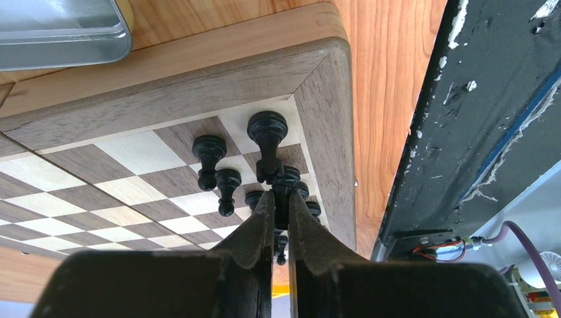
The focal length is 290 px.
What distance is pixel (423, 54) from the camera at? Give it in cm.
13.1 centimeters

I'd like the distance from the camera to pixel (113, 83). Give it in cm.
10.9 centimeters

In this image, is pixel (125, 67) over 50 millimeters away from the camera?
Yes

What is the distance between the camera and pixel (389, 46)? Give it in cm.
12.6 centimeters

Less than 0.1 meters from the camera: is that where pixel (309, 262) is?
Yes

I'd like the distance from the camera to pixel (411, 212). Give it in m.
0.305 meters

